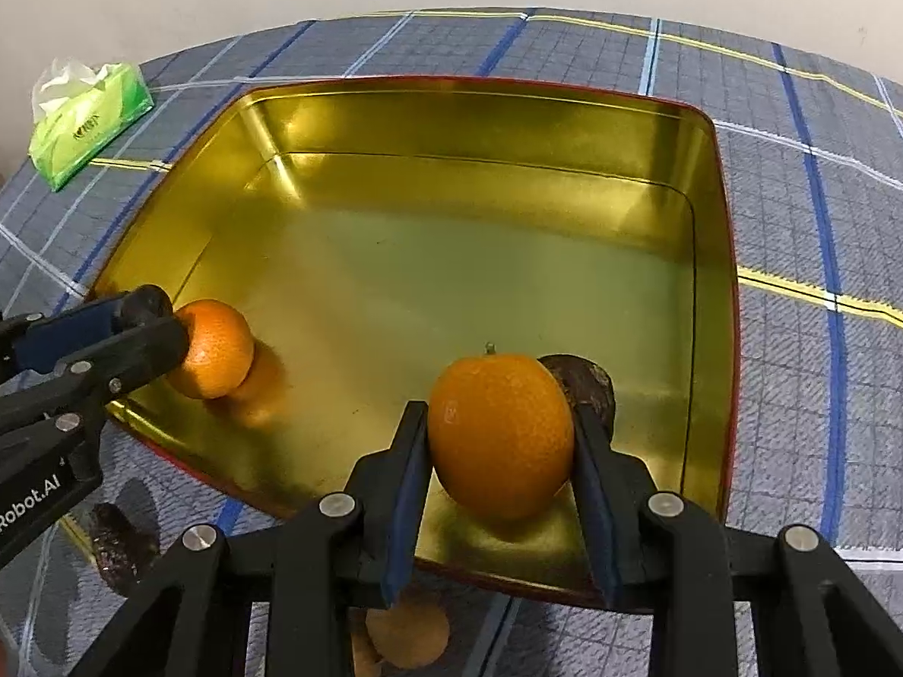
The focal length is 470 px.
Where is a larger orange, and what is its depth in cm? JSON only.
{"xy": [500, 434], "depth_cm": 9.8}
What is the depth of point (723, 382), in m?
0.114
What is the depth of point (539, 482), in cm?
9.8
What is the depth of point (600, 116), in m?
0.184
